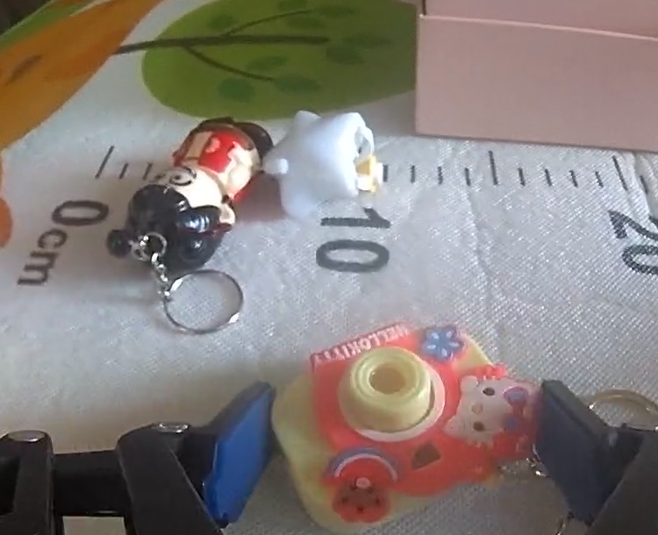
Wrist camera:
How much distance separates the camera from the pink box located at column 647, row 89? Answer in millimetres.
220 mm.
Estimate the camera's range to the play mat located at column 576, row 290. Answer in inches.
7.7 in.
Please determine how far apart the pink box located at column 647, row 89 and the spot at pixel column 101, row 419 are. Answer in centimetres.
21.8 cm.
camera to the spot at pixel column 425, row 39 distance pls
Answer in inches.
8.7 in.
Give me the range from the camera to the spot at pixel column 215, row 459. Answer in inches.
4.2 in.
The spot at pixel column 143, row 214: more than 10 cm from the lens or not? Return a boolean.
True
